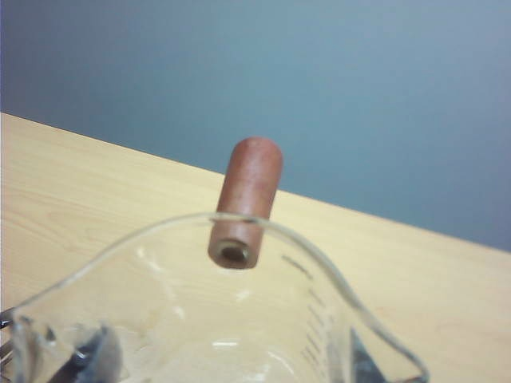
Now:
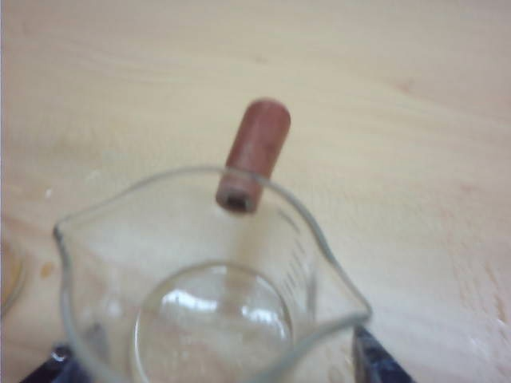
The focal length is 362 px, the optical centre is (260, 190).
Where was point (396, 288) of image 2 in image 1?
out of view
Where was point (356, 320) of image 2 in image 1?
out of view
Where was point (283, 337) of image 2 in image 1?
out of view
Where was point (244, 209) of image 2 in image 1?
moved
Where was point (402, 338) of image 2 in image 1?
out of view
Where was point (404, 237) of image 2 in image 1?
out of view
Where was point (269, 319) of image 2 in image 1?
out of view
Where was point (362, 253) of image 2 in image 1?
out of view
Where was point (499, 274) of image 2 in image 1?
out of view
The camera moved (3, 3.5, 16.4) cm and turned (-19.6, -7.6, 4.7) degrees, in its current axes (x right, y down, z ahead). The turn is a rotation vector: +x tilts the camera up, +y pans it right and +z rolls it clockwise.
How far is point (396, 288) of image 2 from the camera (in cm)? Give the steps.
In image 1: out of view, so can't triangulate
Depth by eye: about 14.0 cm
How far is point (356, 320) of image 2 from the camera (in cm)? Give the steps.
In image 1: out of view, so can't triangulate
Depth by eye: about 13.0 cm
